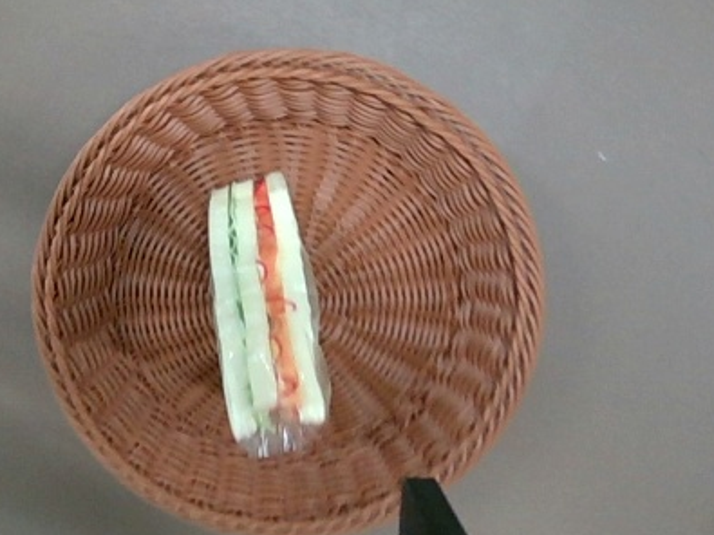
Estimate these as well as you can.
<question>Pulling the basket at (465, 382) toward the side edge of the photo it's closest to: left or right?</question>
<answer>right</answer>
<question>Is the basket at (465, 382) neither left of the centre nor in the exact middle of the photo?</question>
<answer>yes</answer>
